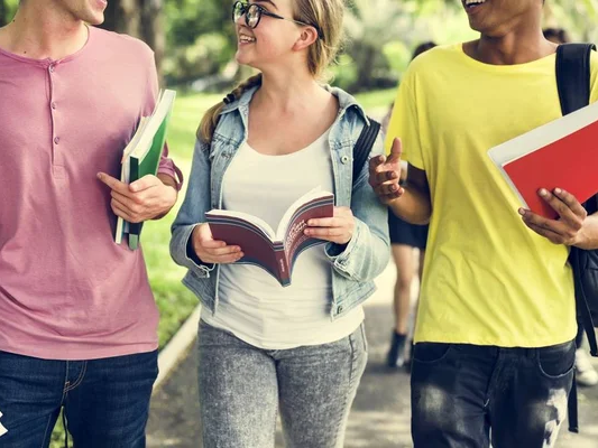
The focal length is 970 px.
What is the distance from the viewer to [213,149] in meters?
3.37

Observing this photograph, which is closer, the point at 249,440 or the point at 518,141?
the point at 518,141

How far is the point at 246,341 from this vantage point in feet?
10.9

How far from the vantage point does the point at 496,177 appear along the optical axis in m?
3.20

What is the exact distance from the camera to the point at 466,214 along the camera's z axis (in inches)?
129

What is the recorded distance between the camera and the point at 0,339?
3.08 m

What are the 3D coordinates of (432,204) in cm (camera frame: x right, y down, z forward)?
(47, -7, 342)

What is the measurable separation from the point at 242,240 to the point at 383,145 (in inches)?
29.0

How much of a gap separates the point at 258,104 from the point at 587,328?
1368 millimetres

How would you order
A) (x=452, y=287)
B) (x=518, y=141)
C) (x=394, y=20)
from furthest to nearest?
1. (x=394, y=20)
2. (x=452, y=287)
3. (x=518, y=141)

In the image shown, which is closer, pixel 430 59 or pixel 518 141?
pixel 518 141

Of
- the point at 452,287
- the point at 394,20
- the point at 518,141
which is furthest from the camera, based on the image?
the point at 394,20

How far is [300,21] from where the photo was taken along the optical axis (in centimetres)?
330

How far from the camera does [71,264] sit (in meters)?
3.14

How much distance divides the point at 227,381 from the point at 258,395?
4.7 inches

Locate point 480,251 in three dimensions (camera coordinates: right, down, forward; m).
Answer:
(0.61, 0.09, 3.24)

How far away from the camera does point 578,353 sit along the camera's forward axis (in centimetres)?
687

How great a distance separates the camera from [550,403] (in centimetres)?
323

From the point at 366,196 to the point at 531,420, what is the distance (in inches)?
36.6

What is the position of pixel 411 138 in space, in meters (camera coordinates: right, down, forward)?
(0.39, -0.30, 3.41)

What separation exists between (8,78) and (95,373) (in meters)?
1.00

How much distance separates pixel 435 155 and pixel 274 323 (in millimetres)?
803
